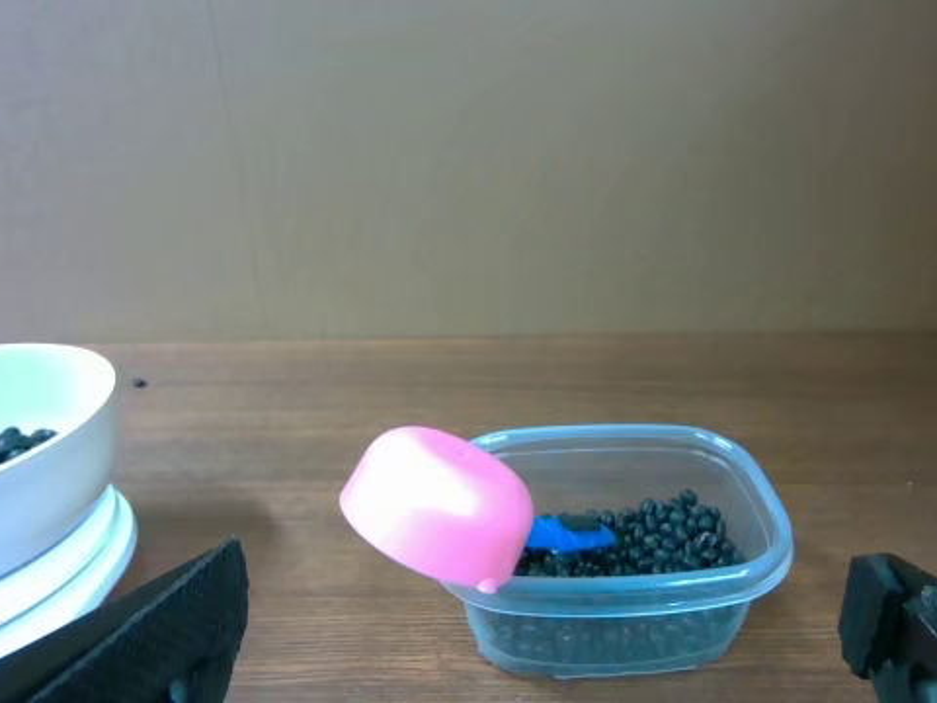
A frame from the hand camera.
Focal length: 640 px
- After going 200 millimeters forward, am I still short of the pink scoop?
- No.
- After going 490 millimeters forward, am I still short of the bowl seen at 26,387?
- No.
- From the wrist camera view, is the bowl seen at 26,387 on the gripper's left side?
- Yes.
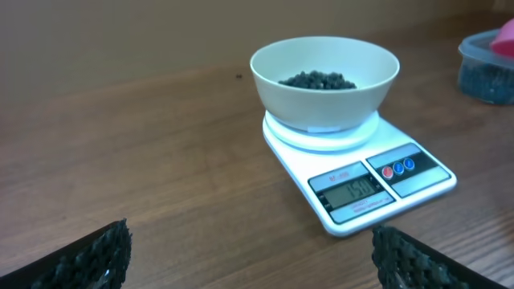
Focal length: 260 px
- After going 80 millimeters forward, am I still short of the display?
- Yes.
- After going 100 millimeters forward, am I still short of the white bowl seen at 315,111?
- Yes.
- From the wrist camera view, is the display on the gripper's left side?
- No.
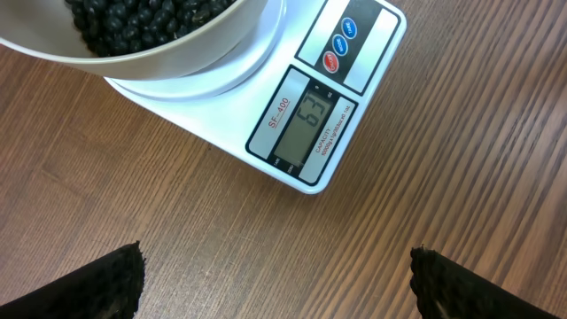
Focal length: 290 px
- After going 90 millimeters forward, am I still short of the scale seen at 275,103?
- Yes.
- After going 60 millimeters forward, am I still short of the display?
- Yes.
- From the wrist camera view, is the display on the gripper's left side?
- No.
